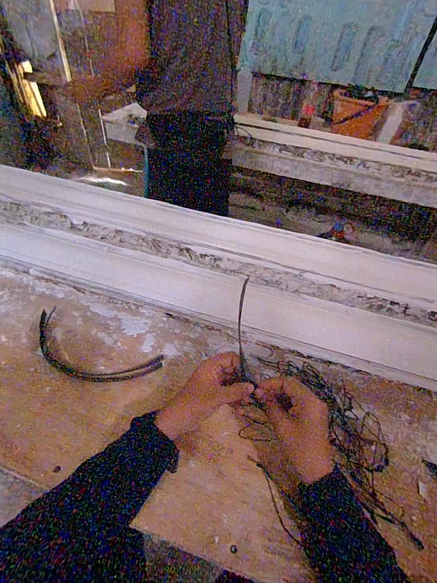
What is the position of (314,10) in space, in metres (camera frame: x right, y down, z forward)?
(0.576, -1.688, 1.723)

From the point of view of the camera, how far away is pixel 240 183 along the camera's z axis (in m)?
1.259

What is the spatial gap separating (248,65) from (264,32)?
19.0 centimetres

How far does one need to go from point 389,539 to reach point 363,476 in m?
0.064

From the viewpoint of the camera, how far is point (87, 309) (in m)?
0.542

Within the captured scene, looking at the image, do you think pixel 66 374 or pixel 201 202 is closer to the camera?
pixel 66 374

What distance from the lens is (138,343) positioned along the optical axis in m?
0.503

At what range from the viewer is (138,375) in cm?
46.6

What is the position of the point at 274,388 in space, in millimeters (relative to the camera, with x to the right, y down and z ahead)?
(91, 157, 463)

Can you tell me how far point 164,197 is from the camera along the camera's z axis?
3.746 feet

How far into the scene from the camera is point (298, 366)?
0.500m

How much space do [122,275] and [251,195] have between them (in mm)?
870

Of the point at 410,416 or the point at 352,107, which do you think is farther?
the point at 352,107

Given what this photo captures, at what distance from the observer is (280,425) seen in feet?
1.388

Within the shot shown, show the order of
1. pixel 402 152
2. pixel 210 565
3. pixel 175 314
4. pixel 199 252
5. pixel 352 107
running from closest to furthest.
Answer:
1. pixel 210 565
2. pixel 175 314
3. pixel 199 252
4. pixel 402 152
5. pixel 352 107

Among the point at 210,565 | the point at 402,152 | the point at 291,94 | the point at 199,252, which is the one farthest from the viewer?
the point at 291,94

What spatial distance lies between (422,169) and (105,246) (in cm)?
133.5

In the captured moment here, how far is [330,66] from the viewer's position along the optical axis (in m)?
1.846

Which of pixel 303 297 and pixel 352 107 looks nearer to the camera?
pixel 303 297

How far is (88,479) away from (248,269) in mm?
457

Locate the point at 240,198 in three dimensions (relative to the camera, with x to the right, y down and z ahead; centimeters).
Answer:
(9.8, -41.5, 127.9)

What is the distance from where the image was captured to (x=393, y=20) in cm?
168.3

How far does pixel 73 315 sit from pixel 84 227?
0.834ft
